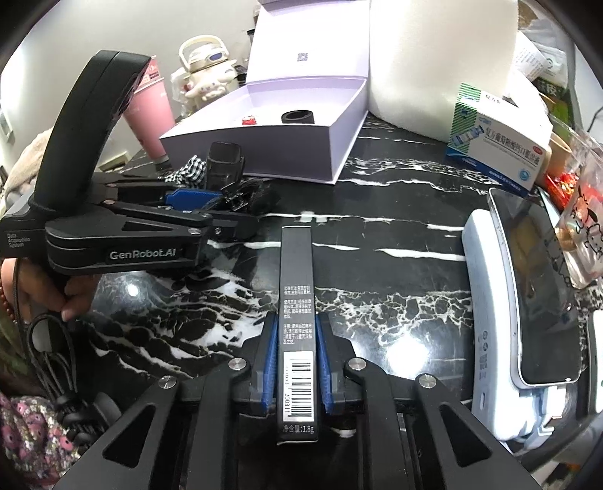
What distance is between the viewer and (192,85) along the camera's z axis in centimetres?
33.3

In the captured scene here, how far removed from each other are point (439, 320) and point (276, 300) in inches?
4.06

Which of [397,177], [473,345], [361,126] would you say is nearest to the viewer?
[473,345]

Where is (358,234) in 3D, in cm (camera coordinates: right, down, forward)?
(4.1, -0.8, 16.7)

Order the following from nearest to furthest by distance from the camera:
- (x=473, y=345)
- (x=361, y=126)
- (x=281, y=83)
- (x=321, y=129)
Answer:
(x=473, y=345) < (x=321, y=129) < (x=361, y=126) < (x=281, y=83)

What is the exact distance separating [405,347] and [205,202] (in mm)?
180

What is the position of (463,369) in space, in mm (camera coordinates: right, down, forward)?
(94, 70, 95)

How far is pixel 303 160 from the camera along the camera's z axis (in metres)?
0.199

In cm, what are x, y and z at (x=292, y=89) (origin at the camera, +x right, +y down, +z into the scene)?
(-1.4, -27.1, 33.9)

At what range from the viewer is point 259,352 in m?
0.085

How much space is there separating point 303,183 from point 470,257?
0.515 ft

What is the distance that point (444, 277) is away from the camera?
0.442 ft

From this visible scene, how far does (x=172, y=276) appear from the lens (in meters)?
0.165

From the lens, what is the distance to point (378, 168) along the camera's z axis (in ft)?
0.713

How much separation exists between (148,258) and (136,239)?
1.2 cm

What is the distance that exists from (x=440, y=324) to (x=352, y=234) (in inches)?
3.49

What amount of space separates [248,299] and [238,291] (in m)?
0.010

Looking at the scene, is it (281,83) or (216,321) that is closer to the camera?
(216,321)

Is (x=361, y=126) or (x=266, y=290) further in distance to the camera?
(x=361, y=126)

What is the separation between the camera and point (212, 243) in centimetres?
18.1

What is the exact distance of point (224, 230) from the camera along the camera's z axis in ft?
0.482

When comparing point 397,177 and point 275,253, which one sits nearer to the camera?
point 275,253

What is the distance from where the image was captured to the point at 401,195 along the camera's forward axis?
188 millimetres
